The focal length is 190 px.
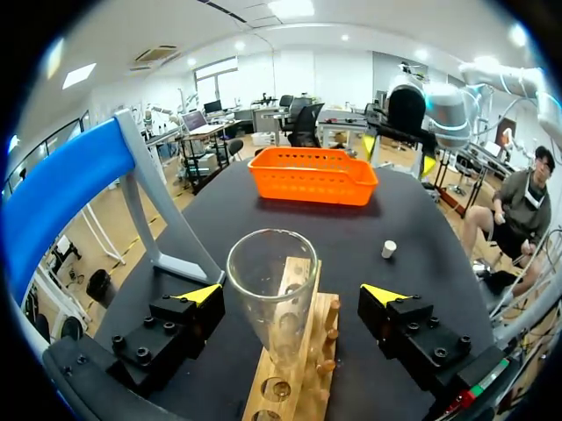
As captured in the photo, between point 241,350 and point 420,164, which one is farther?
point 420,164

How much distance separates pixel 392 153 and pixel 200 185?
11.502 ft

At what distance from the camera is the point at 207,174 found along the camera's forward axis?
2334 millimetres

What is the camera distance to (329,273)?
0.912 feet

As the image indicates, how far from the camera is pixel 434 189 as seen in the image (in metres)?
1.826

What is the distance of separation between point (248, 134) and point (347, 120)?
3.735 metres

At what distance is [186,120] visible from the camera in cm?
157.7

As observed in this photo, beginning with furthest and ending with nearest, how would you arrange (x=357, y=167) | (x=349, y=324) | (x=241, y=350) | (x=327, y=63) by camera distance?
1. (x=327, y=63)
2. (x=357, y=167)
3. (x=349, y=324)
4. (x=241, y=350)

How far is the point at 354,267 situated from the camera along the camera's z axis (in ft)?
0.931

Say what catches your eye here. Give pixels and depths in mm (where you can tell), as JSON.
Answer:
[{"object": "wooden rack", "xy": [294, 386]}, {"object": "test tube", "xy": [274, 307], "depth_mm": 67}]

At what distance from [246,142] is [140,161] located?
4164 millimetres

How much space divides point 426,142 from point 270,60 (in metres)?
5.423

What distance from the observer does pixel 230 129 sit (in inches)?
161.84

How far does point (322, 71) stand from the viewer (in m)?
3.662

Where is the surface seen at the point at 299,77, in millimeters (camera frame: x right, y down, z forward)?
(246, -3735, 3858)

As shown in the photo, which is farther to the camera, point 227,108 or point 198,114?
point 227,108

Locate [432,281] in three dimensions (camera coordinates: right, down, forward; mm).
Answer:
(242, 105, 238)

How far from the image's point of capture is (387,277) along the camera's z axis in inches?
10.21
